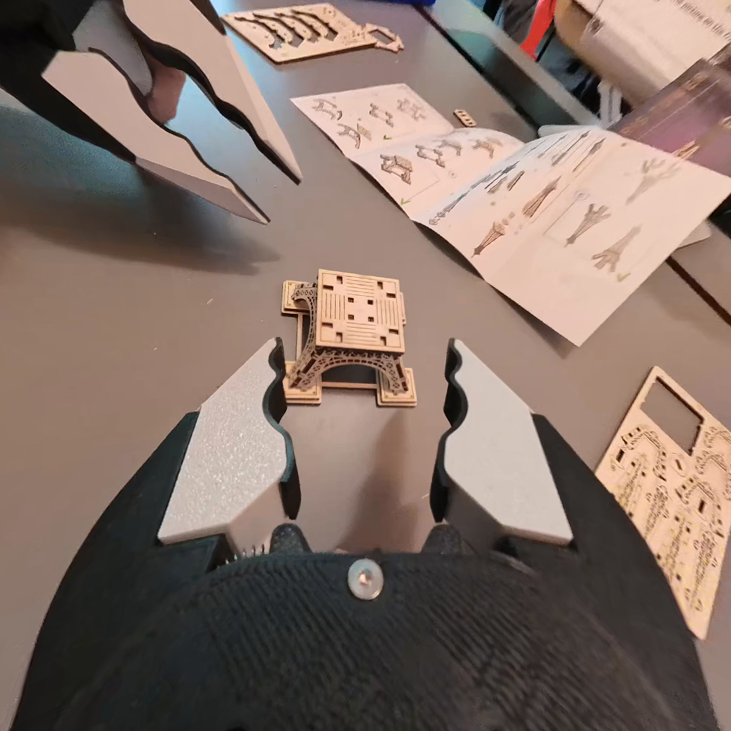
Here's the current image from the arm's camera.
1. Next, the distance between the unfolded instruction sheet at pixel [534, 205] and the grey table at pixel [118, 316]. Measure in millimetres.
308 mm
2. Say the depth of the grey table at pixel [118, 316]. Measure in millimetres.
170 mm
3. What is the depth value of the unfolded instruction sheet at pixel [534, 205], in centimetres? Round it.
25 cm
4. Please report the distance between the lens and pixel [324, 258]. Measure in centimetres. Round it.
22 cm
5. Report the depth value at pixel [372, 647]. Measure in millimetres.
43 mm
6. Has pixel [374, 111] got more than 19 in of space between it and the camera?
no
